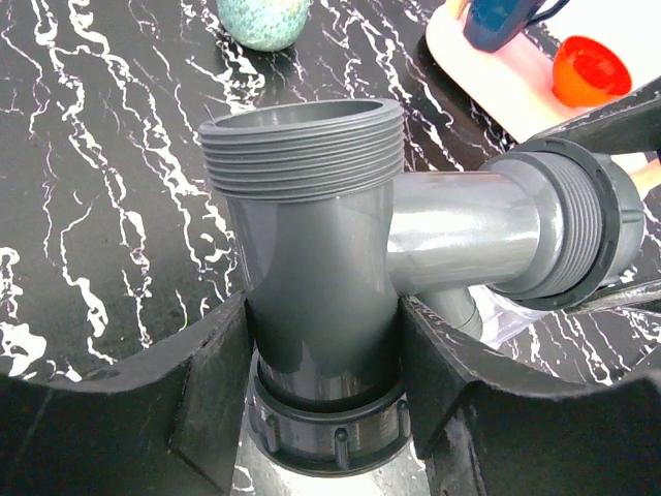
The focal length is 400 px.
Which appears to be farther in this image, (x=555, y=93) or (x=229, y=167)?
(x=555, y=93)

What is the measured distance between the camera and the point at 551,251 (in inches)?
5.28

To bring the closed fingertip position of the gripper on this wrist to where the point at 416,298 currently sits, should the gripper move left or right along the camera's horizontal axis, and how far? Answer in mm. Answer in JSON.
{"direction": "right", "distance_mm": 30}

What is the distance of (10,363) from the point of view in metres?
0.298

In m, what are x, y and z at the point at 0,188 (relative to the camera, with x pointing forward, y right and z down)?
(0.347, -0.289, -0.055)

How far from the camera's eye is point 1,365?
0.296 meters

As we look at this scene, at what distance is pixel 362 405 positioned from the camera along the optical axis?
0.126m

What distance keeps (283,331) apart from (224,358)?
0.061 ft

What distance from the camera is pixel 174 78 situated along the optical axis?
17.58 inches

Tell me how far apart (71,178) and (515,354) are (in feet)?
1.546

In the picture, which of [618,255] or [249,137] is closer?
[249,137]

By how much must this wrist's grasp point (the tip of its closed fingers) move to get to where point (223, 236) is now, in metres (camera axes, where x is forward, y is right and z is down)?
(0.237, -0.102, -0.034)

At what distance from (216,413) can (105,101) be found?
0.421 metres

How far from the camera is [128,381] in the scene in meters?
0.069

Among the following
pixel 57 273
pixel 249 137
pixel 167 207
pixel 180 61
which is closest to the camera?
pixel 249 137

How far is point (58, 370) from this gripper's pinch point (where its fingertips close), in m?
0.269

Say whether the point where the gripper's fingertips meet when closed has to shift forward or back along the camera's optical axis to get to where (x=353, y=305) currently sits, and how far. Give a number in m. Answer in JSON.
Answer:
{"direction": "back", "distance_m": 0.037}

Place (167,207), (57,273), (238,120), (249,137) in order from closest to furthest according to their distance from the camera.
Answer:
(249,137) < (238,120) < (57,273) < (167,207)

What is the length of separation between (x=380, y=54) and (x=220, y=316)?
1.774 feet

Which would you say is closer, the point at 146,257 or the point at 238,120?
the point at 238,120

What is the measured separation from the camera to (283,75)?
493 millimetres

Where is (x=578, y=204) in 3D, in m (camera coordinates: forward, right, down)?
(0.134, 0.083, -0.016)

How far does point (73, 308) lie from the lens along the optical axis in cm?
32.5

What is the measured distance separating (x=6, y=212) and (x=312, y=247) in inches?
14.34

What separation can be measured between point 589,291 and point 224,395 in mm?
128

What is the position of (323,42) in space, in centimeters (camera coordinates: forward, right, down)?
(53.7, -1.1, -28.0)

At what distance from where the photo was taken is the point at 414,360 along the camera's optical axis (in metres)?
0.119
